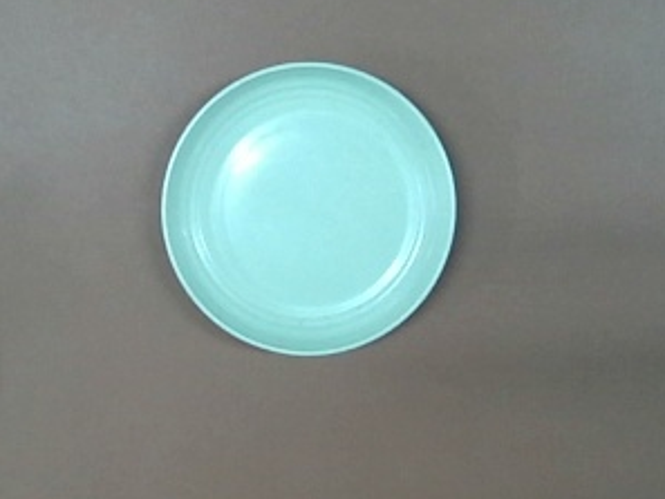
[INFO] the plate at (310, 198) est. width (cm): 20
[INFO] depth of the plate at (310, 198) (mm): 608
